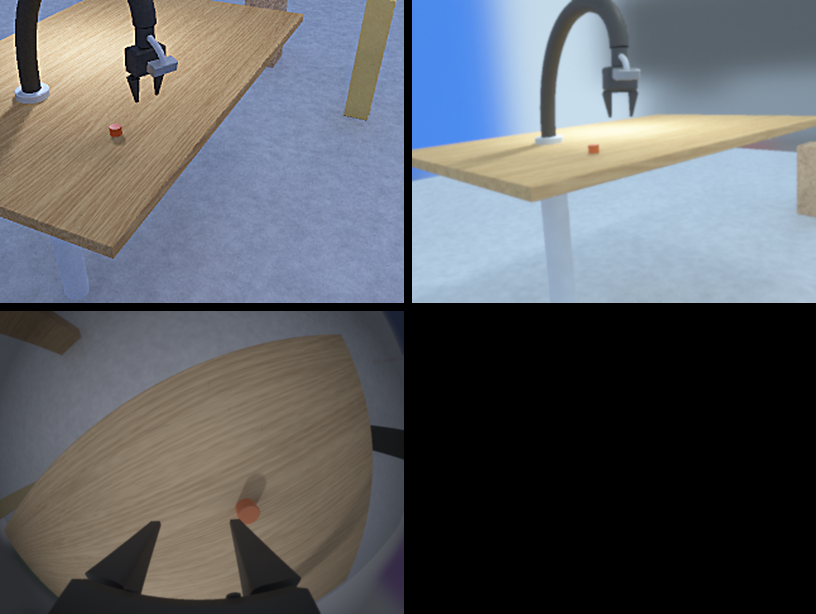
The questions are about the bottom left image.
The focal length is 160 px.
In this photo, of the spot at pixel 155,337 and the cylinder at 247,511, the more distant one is the spot at pixel 155,337.
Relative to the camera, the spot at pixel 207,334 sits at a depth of 81.9 cm.
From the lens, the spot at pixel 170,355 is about 84.9 cm away.
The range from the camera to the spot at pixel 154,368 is 86.9 cm.
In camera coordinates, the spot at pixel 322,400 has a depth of 17.2 cm.
